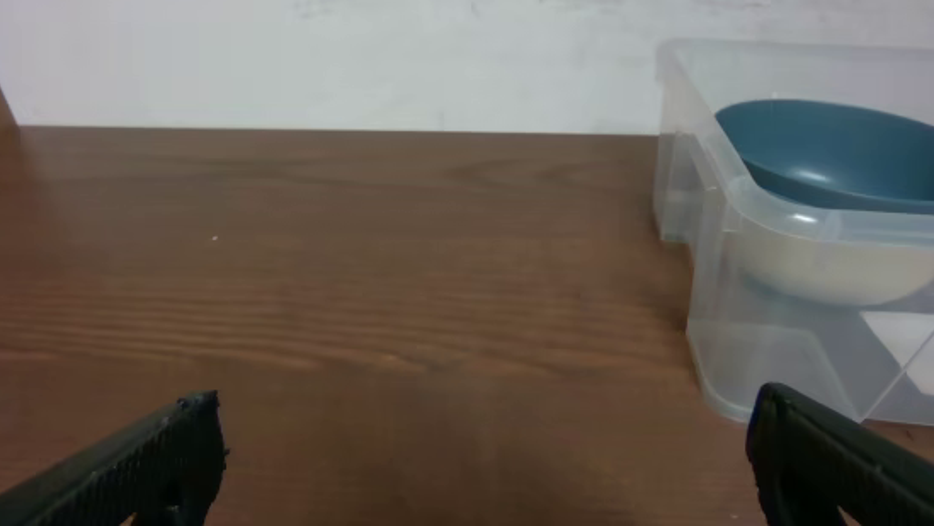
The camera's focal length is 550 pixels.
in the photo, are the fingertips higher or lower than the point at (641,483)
higher
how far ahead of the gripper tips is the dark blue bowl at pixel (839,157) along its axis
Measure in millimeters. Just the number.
333
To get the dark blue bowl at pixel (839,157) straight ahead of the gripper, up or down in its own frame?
down
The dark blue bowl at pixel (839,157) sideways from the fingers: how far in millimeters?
right 283
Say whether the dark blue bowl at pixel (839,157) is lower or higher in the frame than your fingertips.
higher
